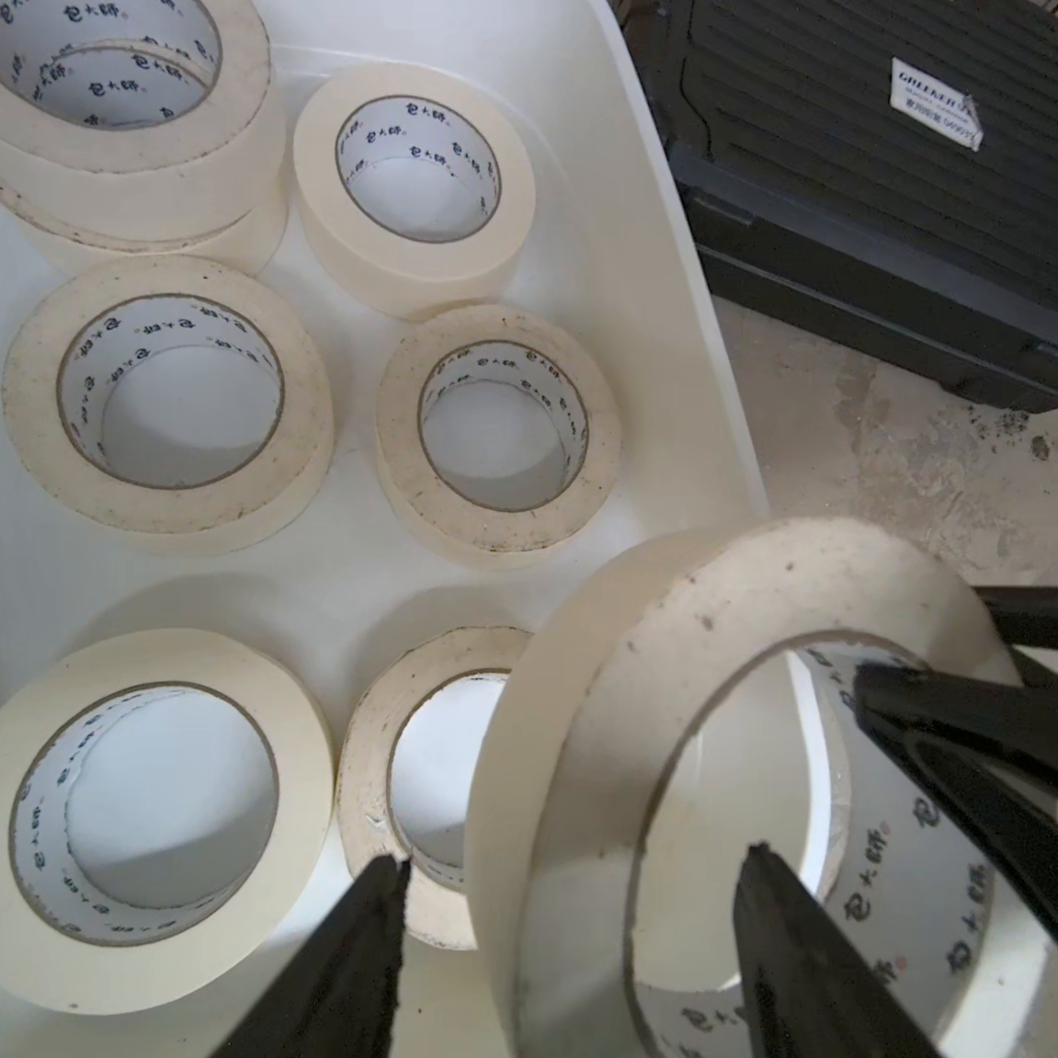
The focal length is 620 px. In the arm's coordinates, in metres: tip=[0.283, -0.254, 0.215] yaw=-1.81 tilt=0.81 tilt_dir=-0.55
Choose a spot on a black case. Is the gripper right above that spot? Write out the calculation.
Black case: at (924, 250)
Spot straight below the gripper: (583, 891)
Error right in the image ≈ 0.239 m
Error up in the image ≈ 0.267 m
Image right, in the arm's axes = (cos(yaw), sin(yaw)) = (cos(-1.81), sin(-1.81)) = (-0.237, -0.972)
Image up, in the arm's axes = (-sin(yaw), cos(yaw)) = (0.972, -0.237)
Move = error right × image right + error up × image up = 0.239 × (-0.237, -0.972) + 0.267 × (0.972, -0.237) = (0.203, -0.296) m
Goal = tip + move = (0.283, -0.254) + (0.203, -0.296) = (0.486, -0.550) m
Distance to move = √(0.203² + (-0.296)²) = 0.359 m
Lined up (within 0.02 m)? 0.359 ≥ 0.02, so no
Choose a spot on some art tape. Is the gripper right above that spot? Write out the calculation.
Art tape: at (140, 308)
Spot straight below the gripper: (583, 891)
Error right in the image ≈ -0.141 m
Error up in the image ≈ 0.184 m
Image right, in the arm's axes = (cos(yaw), sin(yaw)) = (cos(-1.81), sin(-1.81)) = (-0.237, -0.972)
Image up, in the arm's axes = (-sin(yaw), cos(yaw)) = (0.972, -0.237)
Move = error right × image right + error up × image up = -0.141 × (-0.237, -0.972) + 0.184 × (0.972, -0.237) = (0.212, 0.093) m
Goal = tip + move = (0.283, -0.254) + (0.212, 0.093) = (0.495, -0.161) m
Distance to move = √(0.212² + 0.093²) = 0.232 m
Lined up (within 0.02 m)? 0.232 ≥ 0.02, so no
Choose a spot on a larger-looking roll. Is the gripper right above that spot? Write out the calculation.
Larger-looking roll: at (121, 108)
Spot straight below the gripper: (583, 891)
Error right in the image ≈ -0.173 m
Error up in the image ≈ 0.294 m
Image right, in the arm's axes = (cos(yaw), sin(yaw)) = (cos(-1.81), sin(-1.81)) = (-0.237, -0.972)
Image up, in the arm's axes = (-sin(yaw), cos(yaw)) = (0.972, -0.237)
Move = error right × image right + error up × image up = -0.173 × (-0.237, -0.972) + 0.294 × (0.972, -0.237) = (0.327, 0.098) m
Goal = tip + move = (0.283, -0.254) + (0.327, 0.098) = (0.610, -0.156) m
Distance to move = √(0.327² + 0.098²) = 0.341 m
Lined up (within 0.02 m)? 0.341 ≥ 0.02, so no
